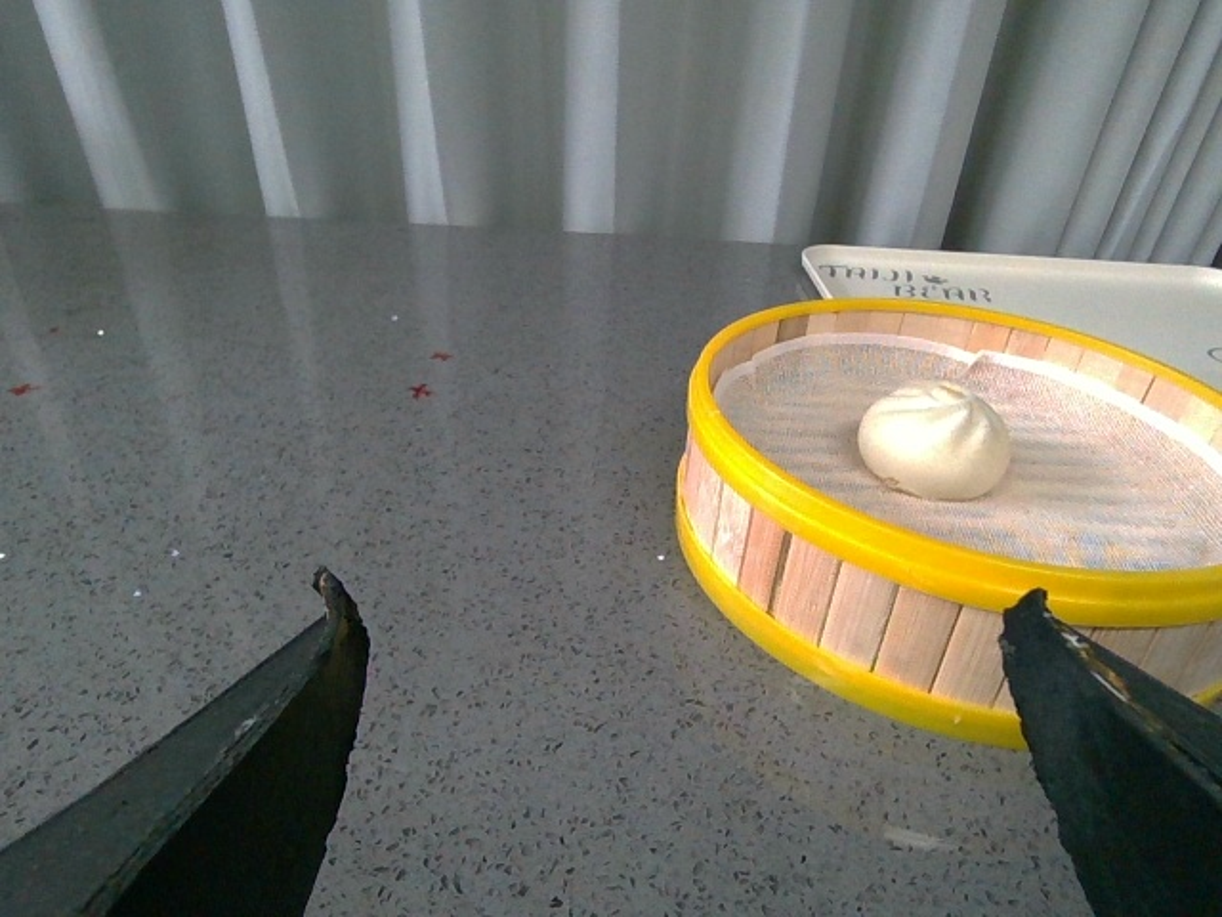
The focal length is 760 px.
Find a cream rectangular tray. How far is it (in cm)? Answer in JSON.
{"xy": [1180, 300], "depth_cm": 65.1}
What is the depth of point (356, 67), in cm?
66.5
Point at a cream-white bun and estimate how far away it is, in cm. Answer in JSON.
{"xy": [930, 438], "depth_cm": 29.5}
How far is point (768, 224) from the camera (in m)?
0.71
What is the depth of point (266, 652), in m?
0.26
